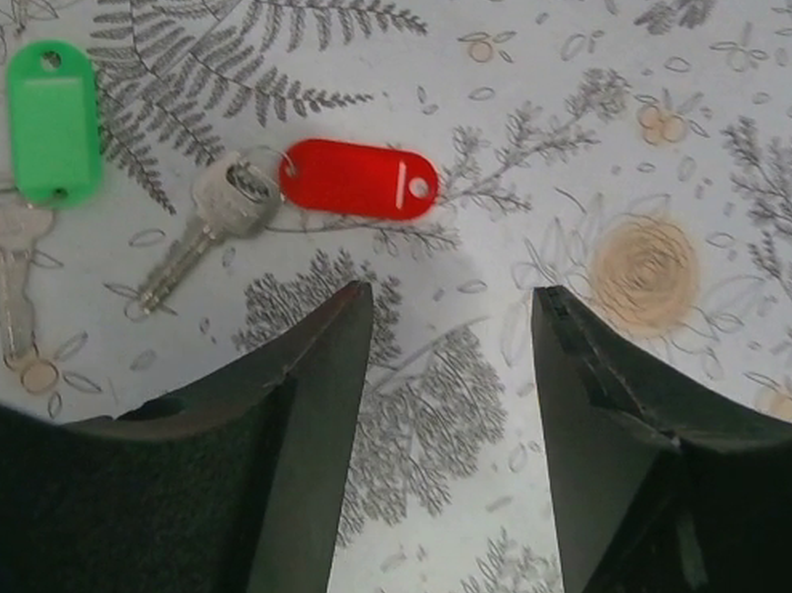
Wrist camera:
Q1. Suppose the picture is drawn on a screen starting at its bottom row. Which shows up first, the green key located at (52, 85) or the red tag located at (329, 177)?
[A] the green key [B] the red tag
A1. B

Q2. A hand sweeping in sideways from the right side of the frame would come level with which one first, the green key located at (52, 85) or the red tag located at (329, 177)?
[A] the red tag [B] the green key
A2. A

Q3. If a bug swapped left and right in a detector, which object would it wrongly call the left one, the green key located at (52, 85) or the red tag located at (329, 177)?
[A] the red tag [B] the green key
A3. A

